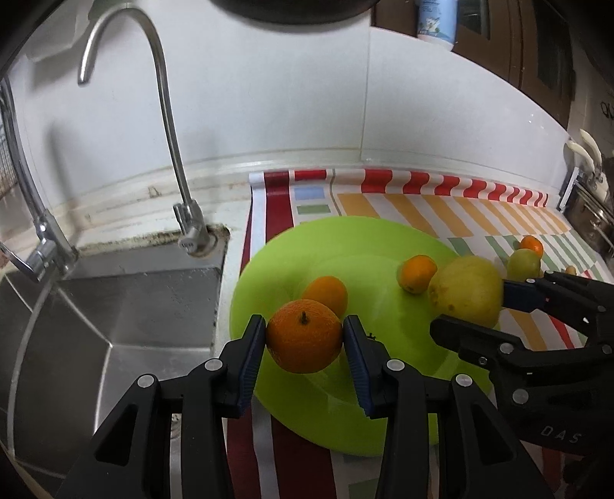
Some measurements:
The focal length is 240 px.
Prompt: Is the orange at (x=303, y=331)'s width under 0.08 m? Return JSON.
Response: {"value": true}

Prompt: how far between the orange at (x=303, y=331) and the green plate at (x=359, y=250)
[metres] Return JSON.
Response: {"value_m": 0.139}

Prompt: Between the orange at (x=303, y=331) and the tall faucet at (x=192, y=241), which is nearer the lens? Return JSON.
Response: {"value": "orange"}

